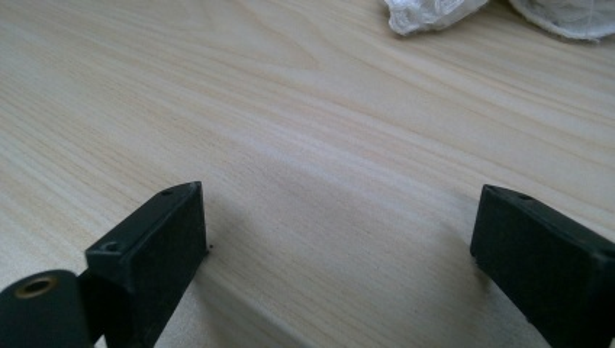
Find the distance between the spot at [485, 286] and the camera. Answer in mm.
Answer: ~94 mm
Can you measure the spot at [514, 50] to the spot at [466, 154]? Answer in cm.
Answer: ~6.8 cm
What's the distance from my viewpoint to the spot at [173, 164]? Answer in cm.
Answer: ~11.5 cm
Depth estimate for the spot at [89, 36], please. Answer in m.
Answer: ~0.148 m
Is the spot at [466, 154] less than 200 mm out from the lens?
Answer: yes
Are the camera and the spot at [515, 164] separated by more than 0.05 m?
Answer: yes
